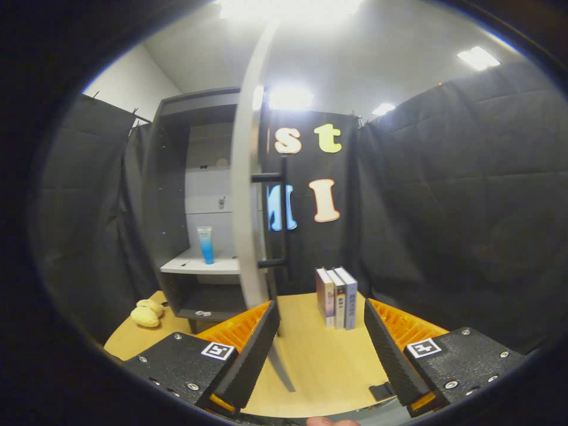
Looking through the camera, the blue-and-white tube located at x=206, y=245 is about 58.3 centimetres away.
Seen from the camera, the surface at x=399, y=245 lies at a depth of 90.9 centimetres.
Looking through the camera, the surface at x=435, y=117 is about 59.3 centimetres away.
The scene depth at the surface at x=397, y=357 is 5.3 centimetres.
Between the surface at x=413, y=285 and the surface at x=192, y=122, the object deeper in the scene is the surface at x=413, y=285.
From where the picture was taken, the surface at x=461, y=165 is about 51.1 centimetres away.
